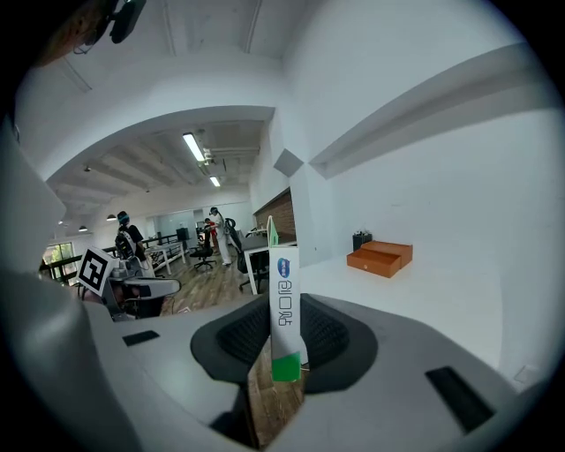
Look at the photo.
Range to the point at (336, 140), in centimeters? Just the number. 74.9
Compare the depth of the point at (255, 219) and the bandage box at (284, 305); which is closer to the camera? bandage box at (284, 305)
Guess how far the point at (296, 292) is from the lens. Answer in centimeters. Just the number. 10.0
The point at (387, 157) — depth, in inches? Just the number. 23.8
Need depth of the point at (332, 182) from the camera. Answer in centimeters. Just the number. 110.6
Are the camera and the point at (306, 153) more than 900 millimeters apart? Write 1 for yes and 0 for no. 1
